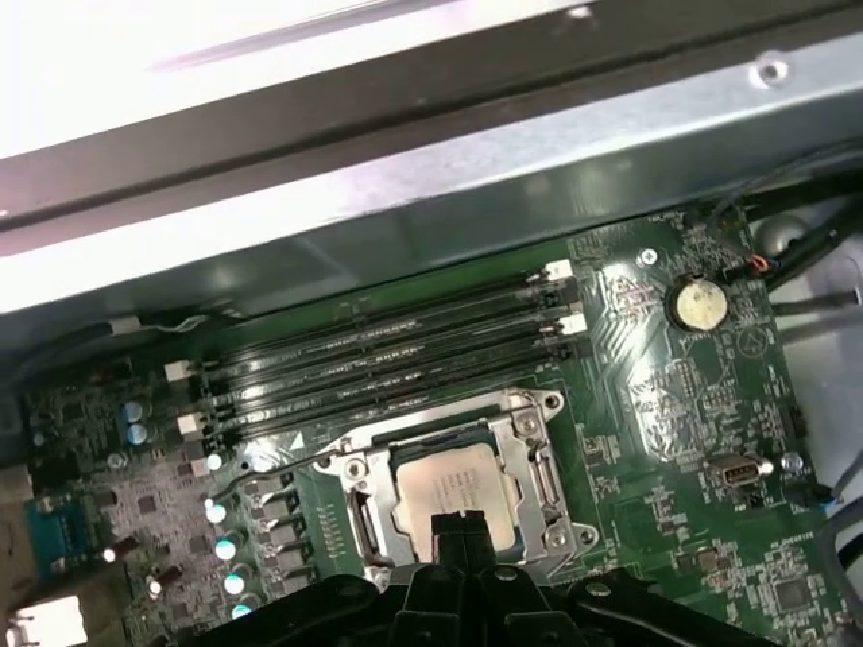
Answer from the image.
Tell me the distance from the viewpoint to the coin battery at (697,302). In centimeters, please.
About 20.8 centimeters

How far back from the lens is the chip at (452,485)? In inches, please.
About 8.1 inches

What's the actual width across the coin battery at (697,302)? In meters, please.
About 0.022 meters

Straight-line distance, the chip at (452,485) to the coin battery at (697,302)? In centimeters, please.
About 12.0 centimeters

